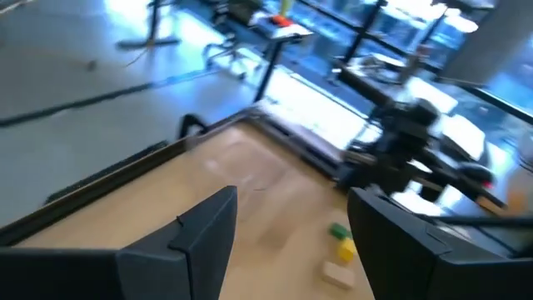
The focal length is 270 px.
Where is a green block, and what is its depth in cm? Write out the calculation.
Position in the image: (339, 232)
Edge pixels: (331, 226), (347, 237)
Apparent size = sqrt((347 - 331)**2 + (237 - 226)**2) = 19 px
True size ~ 4.1 cm
Distance from the camera = focal length * true size / apparent size = 270 * 4.1 / 19 = 58.3 cm
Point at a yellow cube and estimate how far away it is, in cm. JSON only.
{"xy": [346, 252], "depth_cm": 53.9}
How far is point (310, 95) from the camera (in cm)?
322.1
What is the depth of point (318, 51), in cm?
333.8
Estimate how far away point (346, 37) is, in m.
3.159
